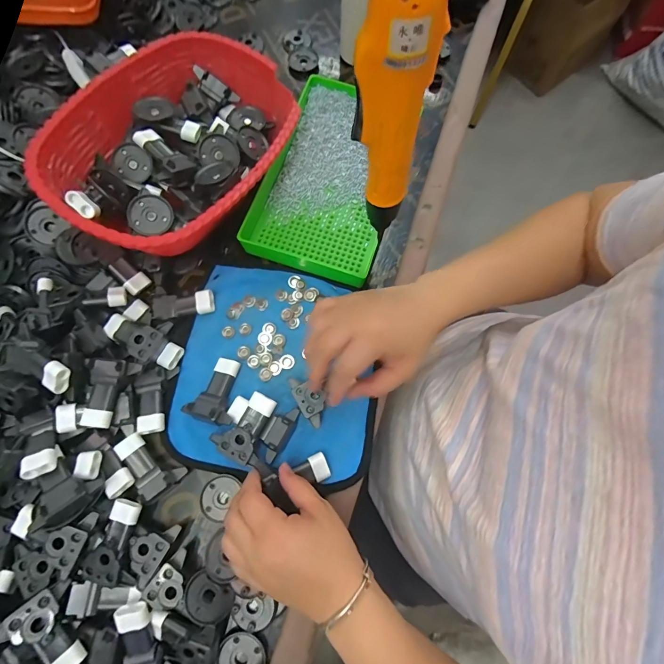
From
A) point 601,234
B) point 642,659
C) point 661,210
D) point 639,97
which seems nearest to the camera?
point 642,659

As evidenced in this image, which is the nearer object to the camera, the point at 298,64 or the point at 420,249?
the point at 420,249

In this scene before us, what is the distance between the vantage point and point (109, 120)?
0.385 meters

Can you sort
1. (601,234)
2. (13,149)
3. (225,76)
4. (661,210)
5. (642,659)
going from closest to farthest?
(642,659)
(661,210)
(601,234)
(13,149)
(225,76)

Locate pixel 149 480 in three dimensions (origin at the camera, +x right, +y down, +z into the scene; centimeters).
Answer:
(-17.3, 14.1, 34.3)

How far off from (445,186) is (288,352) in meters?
0.274

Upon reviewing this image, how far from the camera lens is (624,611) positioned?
0.549 feet

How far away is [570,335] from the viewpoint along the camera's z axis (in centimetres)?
24.7

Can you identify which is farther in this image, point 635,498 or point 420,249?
point 420,249

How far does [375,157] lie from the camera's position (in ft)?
0.834

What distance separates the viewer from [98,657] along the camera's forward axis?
30.7 centimetres

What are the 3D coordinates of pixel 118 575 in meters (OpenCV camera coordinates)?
(-0.186, 0.212, 0.316)

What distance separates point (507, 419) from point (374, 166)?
0.207 meters

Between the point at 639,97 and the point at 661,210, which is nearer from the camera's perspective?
the point at 661,210

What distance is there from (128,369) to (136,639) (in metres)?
0.228

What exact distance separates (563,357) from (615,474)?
0.076 meters

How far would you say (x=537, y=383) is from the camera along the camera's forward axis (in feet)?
0.810

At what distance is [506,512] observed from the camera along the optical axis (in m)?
0.236

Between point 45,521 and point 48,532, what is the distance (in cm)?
1.5

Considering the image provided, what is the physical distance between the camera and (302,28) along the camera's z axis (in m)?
0.521

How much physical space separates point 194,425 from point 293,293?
0.173m

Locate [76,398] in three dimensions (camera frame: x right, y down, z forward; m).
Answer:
(-0.245, 0.063, 0.347)

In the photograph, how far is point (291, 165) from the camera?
441 millimetres
